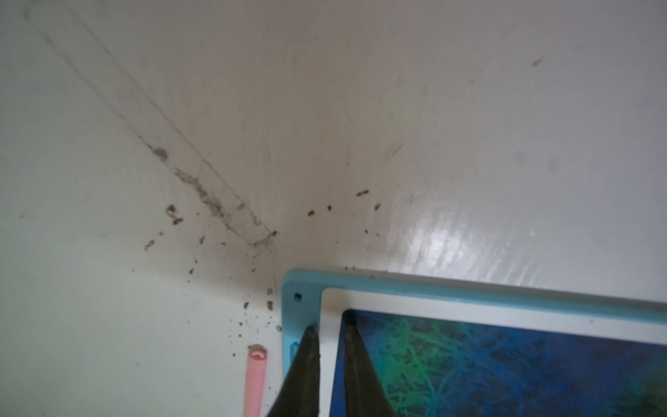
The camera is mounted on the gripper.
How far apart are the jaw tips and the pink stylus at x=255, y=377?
around 2.1 in
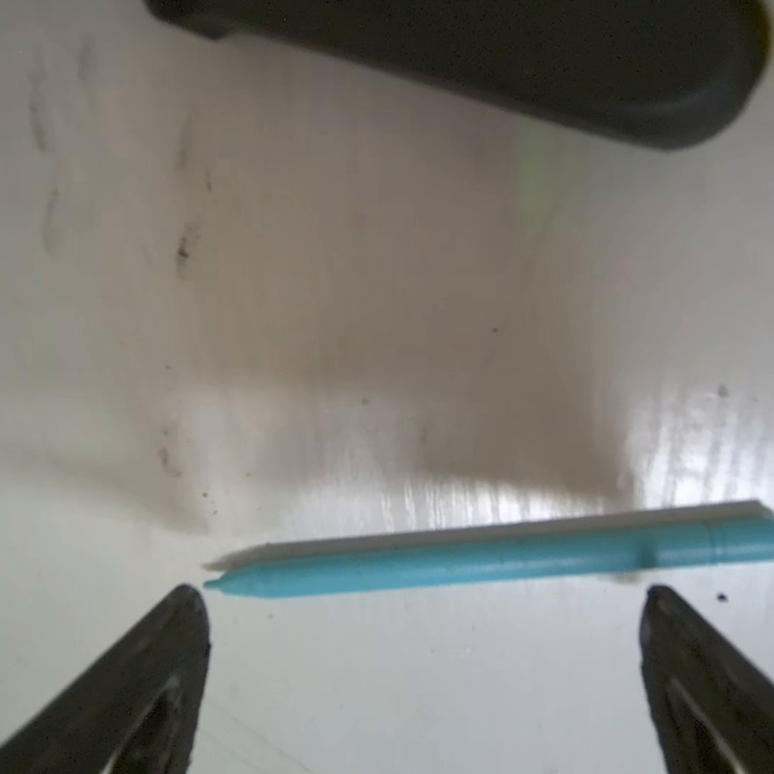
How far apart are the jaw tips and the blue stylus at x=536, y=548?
around 1.0 in
